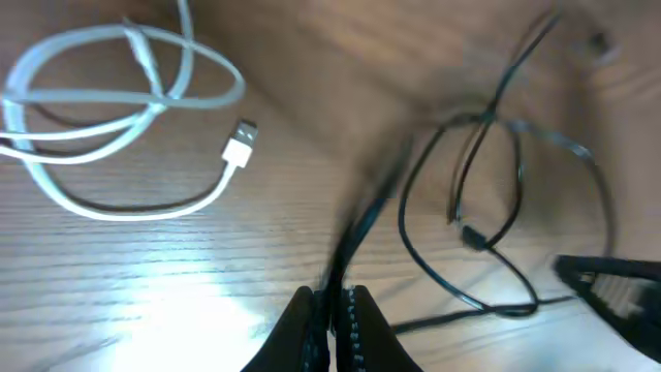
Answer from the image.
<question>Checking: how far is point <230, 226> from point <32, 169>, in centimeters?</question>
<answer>About 10.6 cm</answer>
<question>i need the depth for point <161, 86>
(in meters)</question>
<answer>About 0.191 m</answer>
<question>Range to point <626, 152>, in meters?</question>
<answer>About 0.431 m</answer>
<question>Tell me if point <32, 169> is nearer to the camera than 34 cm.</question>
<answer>Yes</answer>
